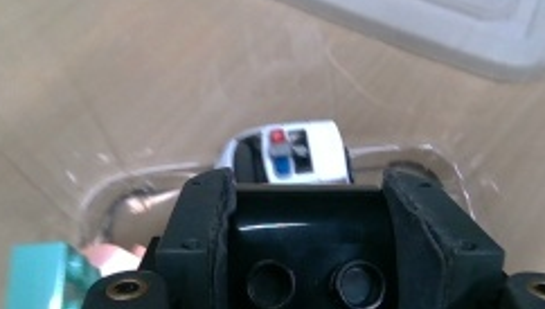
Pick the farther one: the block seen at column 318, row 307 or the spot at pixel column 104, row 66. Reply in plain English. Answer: The spot at pixel column 104, row 66 is the farther one.
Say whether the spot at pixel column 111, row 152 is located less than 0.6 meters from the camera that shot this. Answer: Yep
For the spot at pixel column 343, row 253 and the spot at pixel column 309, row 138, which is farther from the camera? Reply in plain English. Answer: The spot at pixel column 309, row 138.
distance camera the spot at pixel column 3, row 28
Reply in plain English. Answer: I'd say 0.163 meters.
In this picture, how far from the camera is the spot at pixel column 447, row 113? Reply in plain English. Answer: 0.278 meters, roughly.
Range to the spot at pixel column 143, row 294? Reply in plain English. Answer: I'd say 0.066 meters.
